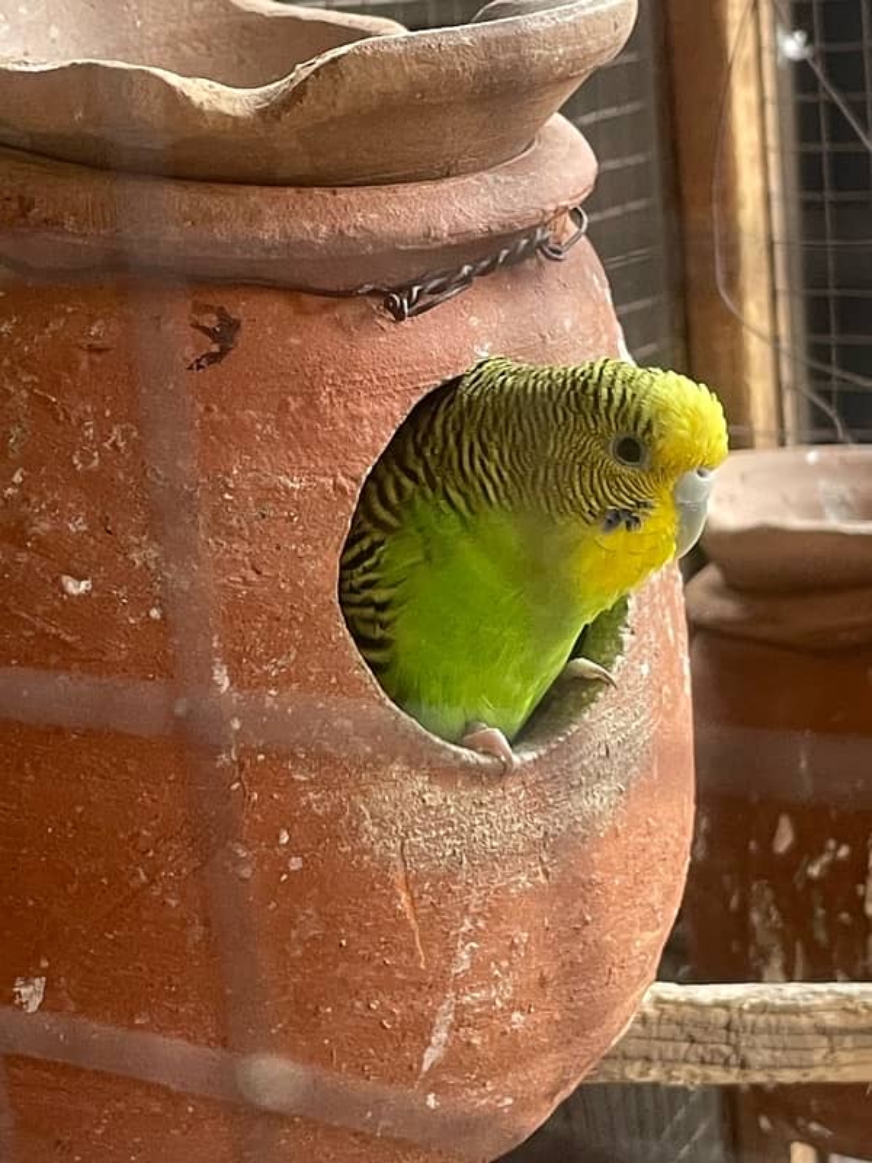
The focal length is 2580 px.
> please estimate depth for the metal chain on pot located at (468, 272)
48.7 centimetres.
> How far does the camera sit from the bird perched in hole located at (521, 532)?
50.2 centimetres.
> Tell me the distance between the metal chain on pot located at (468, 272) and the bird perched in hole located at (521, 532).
5.2 centimetres.
